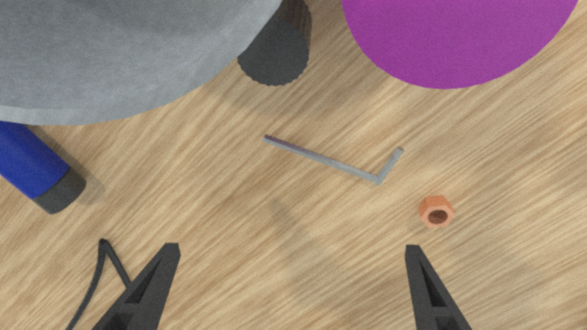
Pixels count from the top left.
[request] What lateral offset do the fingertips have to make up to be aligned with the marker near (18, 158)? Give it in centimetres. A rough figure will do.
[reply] Left by 11 cm
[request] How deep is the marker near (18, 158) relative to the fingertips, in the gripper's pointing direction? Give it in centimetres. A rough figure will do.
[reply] 4 cm
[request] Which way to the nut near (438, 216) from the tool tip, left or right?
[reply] Right
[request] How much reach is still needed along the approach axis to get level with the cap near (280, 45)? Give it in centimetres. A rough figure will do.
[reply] 3 cm
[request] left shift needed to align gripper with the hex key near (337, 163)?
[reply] No
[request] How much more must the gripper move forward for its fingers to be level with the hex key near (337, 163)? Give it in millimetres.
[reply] 59 mm
